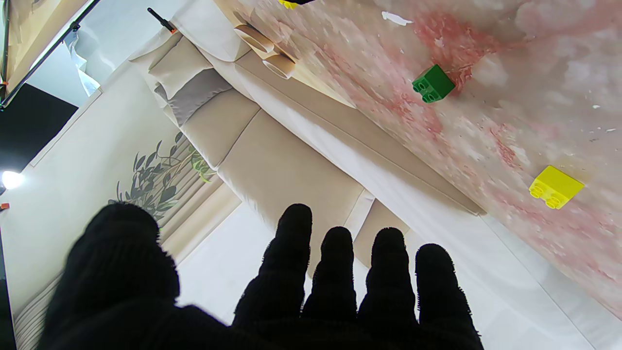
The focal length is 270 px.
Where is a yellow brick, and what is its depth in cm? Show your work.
Pixel: (555, 186)
Endpoints: (545, 203), (565, 173)
Span in the image = sqrt((565 - 545)**2 + (203 - 173)**2) = 36 px
True span ~ 3.5 cm
Distance = focal length * true span / span in the image = 270 * 3.5 / 36 = 26.2 cm
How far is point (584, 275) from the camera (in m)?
0.366
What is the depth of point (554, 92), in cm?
18.6
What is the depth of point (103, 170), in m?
0.827
